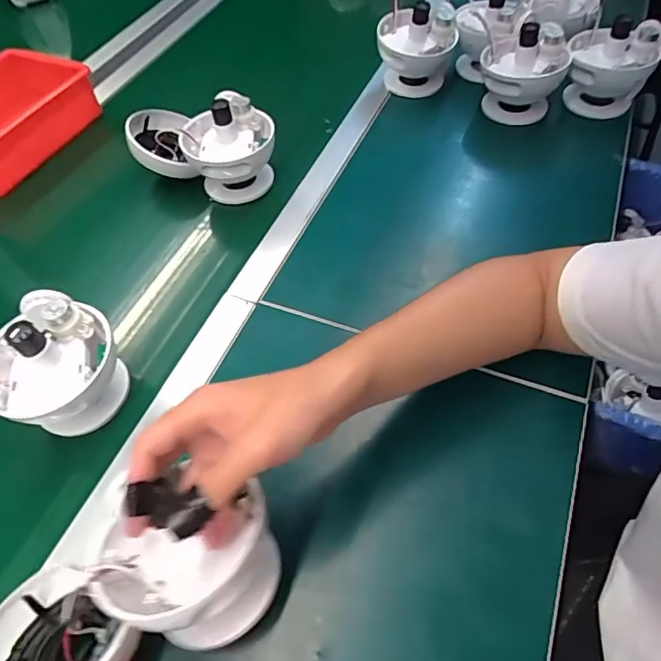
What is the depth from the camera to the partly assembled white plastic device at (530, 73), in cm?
72.5
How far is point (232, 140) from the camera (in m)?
0.604
